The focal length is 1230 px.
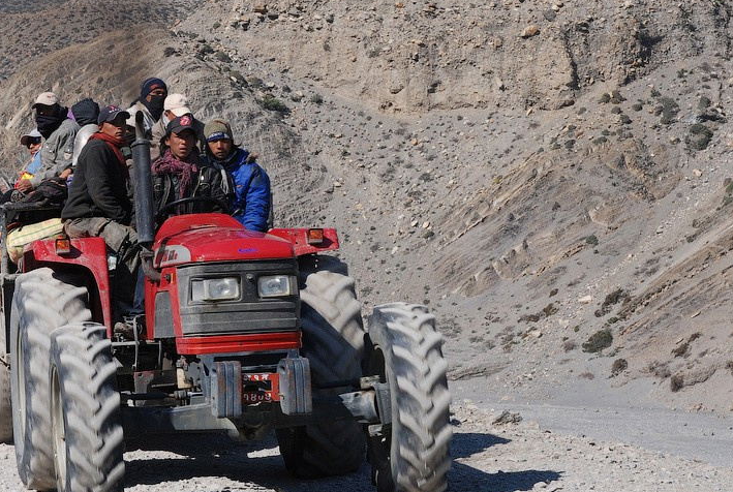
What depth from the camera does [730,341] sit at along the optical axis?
2570 cm

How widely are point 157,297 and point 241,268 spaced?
1.02 metres

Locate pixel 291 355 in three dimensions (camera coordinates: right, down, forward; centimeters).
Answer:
(-55, 79, 893)

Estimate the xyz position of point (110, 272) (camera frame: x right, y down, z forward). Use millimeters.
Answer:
(-2118, 218, 10161)

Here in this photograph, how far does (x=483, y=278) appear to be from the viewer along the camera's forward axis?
3691 cm

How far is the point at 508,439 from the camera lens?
42.8ft

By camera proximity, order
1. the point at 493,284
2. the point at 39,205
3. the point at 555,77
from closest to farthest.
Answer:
the point at 39,205, the point at 493,284, the point at 555,77

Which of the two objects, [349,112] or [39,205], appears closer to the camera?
[39,205]

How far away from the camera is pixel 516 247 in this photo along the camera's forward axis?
37515 mm

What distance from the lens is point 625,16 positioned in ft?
154

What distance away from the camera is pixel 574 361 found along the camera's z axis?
28.8m

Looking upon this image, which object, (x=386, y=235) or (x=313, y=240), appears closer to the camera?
(x=313, y=240)

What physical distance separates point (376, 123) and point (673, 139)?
12.6m

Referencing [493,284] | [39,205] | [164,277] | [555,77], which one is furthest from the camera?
[555,77]

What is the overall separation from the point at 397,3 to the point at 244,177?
137ft

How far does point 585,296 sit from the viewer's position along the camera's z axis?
32921 mm

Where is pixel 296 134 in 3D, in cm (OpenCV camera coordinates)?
(-279, -442, 4874)

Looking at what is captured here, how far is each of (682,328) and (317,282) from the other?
19358mm

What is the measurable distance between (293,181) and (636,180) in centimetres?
1367

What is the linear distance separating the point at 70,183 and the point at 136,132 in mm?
1855

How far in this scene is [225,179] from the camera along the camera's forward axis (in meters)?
10.4

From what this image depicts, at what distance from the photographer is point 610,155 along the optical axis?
3994 centimetres

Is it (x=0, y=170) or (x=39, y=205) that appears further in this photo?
(x=0, y=170)
